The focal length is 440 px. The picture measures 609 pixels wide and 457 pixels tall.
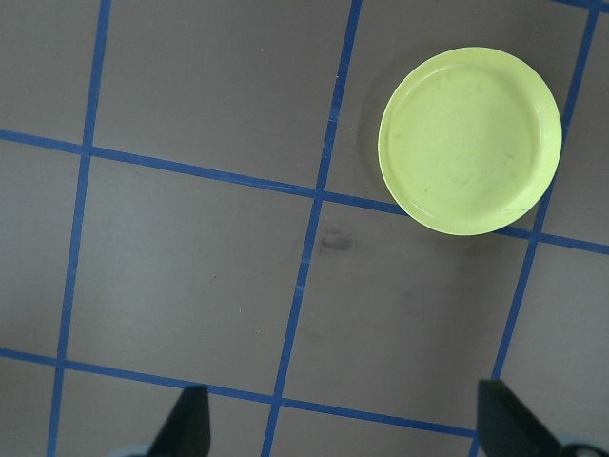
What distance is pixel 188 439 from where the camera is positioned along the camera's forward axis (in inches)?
4.74

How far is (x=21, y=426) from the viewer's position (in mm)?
502

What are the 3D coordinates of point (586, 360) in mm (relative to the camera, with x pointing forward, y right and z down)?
(498, 316, 150)

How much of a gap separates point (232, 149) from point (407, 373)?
31.4cm

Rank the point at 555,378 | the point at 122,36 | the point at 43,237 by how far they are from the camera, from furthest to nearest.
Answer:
the point at 555,378 → the point at 43,237 → the point at 122,36

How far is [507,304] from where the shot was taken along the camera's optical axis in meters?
0.49

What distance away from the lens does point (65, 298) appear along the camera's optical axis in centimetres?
47.8

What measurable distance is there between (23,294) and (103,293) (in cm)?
8.7

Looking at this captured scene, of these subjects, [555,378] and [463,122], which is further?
[555,378]

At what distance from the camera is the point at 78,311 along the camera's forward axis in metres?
0.48

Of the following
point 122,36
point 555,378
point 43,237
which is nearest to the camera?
point 122,36

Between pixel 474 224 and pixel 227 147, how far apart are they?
269 mm

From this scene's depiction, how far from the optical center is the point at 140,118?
0.45 meters

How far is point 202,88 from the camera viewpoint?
0.45 meters

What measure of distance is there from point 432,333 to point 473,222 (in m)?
0.13

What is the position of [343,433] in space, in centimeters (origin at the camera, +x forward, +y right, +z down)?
(50.8, 4.0, 23.8)

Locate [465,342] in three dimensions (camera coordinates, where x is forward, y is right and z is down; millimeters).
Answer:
(493, 176, 128)

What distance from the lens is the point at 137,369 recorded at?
0.49 meters

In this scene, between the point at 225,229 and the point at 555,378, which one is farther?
the point at 555,378

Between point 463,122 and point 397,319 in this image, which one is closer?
point 463,122

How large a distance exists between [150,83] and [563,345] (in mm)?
529

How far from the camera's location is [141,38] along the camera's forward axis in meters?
0.44

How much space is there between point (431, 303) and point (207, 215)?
10.27 inches
